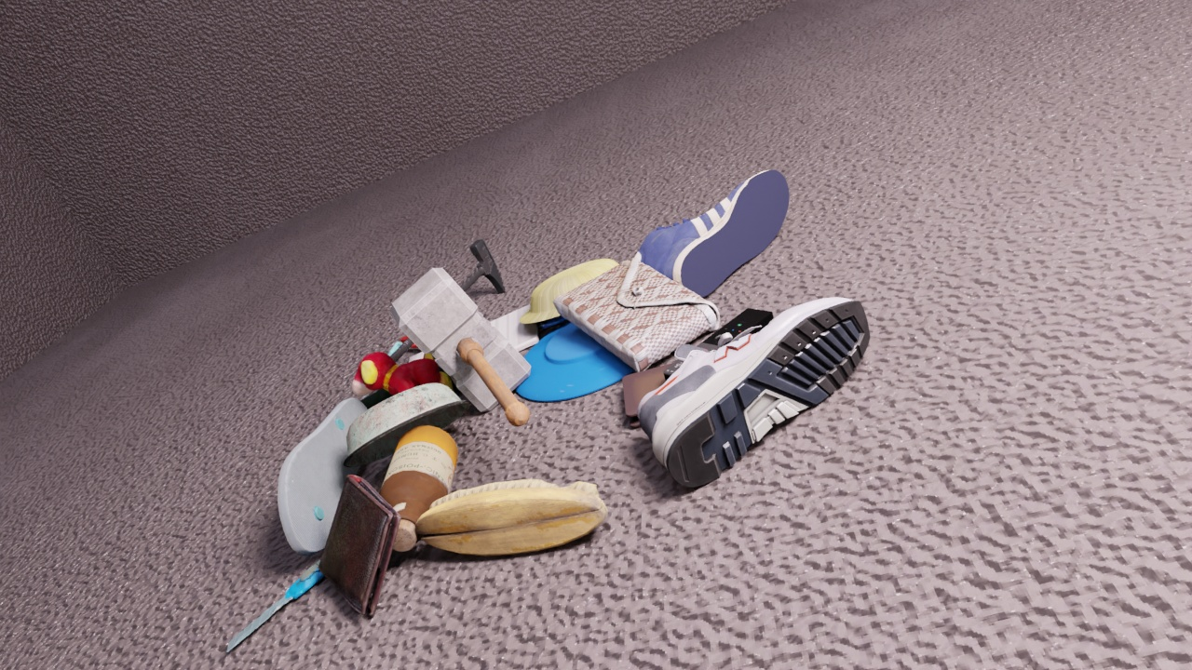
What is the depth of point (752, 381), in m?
0.75
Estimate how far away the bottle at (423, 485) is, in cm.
87.6
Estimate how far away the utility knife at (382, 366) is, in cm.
130.8
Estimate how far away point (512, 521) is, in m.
0.75
